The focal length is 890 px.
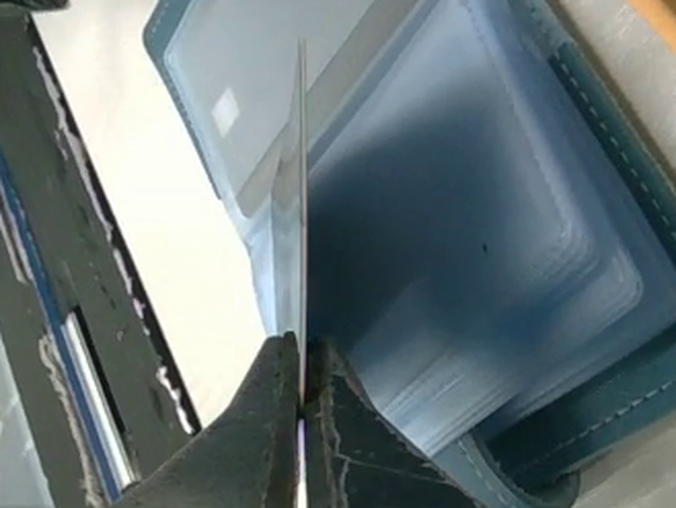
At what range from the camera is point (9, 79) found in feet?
1.179

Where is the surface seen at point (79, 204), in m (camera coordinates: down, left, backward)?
(-0.018, 0.092, -0.313)

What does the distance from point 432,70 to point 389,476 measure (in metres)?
0.087

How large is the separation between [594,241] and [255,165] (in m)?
0.101

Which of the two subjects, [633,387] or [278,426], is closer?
[278,426]

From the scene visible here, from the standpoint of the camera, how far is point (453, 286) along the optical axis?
0.149 m

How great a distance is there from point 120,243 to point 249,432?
0.675 ft

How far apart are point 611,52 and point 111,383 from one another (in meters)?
0.214

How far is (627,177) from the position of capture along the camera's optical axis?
137mm

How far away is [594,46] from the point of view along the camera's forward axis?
14.5cm

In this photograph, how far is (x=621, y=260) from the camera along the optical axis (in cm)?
12.7

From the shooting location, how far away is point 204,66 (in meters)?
0.227

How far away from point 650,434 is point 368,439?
6.5cm

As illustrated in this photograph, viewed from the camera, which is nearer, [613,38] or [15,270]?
[613,38]

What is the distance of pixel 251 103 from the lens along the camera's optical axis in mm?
211

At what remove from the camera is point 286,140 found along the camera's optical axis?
19.5 centimetres

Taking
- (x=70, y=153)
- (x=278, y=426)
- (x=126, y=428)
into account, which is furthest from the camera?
(x=70, y=153)

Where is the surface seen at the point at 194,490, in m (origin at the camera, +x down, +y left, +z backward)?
(0.022, 0.014, -0.083)

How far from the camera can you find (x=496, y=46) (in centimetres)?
14.4

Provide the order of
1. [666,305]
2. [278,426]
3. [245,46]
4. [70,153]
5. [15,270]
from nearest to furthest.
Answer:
[278,426], [666,305], [245,46], [70,153], [15,270]

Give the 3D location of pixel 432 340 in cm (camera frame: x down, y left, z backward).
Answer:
(1.5, -1.6, -15.4)

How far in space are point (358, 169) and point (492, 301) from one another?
0.042 metres

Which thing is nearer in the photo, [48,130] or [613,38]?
[613,38]
